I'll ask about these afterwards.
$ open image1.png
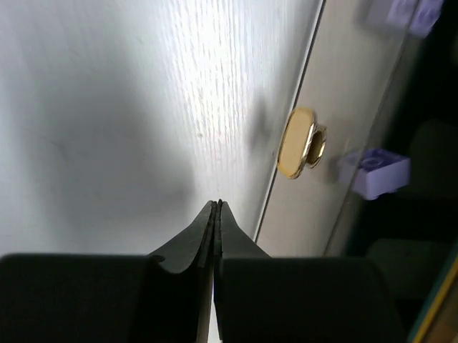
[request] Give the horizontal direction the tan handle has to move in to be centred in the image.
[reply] Left
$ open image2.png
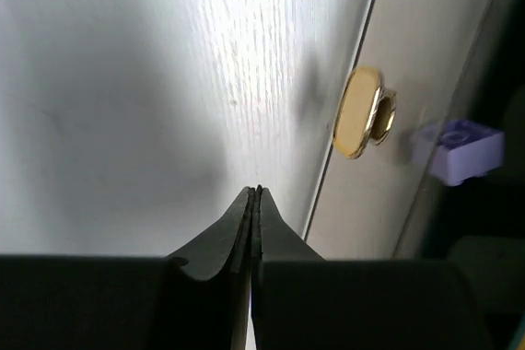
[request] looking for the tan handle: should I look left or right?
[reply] Right
